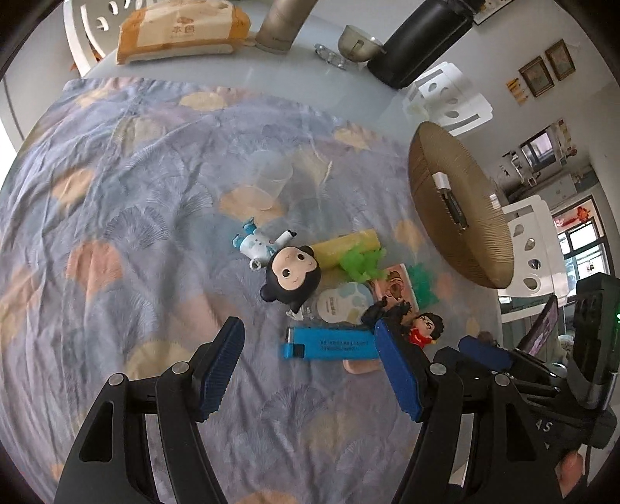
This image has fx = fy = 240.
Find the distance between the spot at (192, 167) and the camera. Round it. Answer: 18 centimetres.
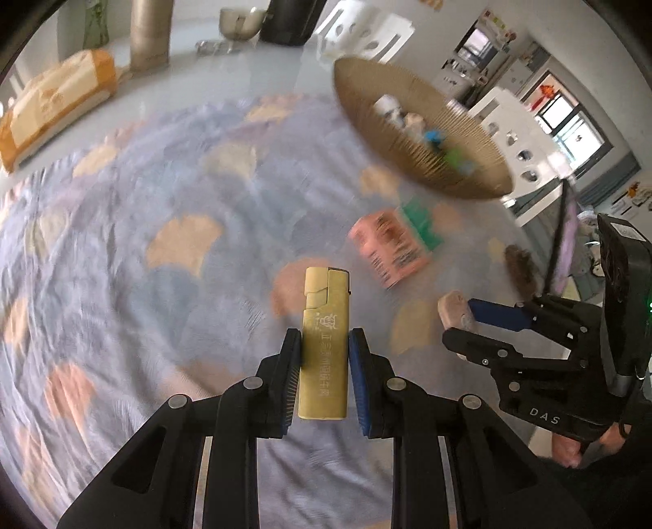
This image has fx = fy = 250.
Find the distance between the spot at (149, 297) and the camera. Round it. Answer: 13 centimetres.
